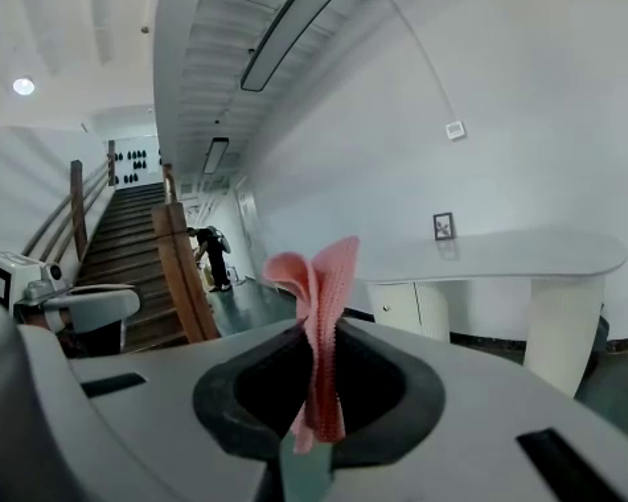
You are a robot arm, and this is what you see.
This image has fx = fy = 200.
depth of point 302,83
1532 millimetres.
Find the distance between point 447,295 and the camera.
Approximately 1114 millimetres.
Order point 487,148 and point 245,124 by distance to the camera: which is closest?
Point 487,148, I think.
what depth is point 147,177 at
Approximately 4676 millimetres.
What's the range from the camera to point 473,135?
714 millimetres.
